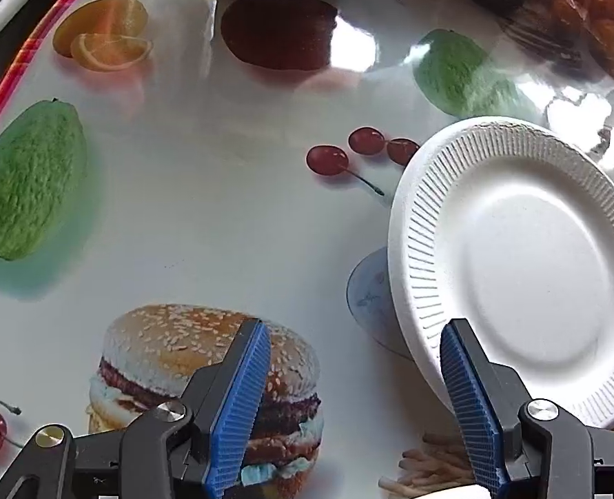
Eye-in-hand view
Q1. Depth to the point at <258, 462>, please. [centimetres] Roughly is fine. Answer in a sentence.
A1. It's about 15 cm away.

Q2. Depth to the point at <508, 191>, please. [centimetres] Roughly is fine. Answer in a sentence.
A2. It's about 20 cm away.

Q3. Depth to the point at <510, 114>, please. [centimetres] Roughly is fine. Answer in a sentence.
A3. It's about 24 cm away.

Q4. Depth to the point at <353, 475>, please. [centimetres] Roughly is fine. Answer in a sentence.
A4. It's about 15 cm away.

Q5. Depth to the point at <106, 61>, please. [centimetres] Roughly is fine. Answer in a sentence.
A5. It's about 21 cm away.

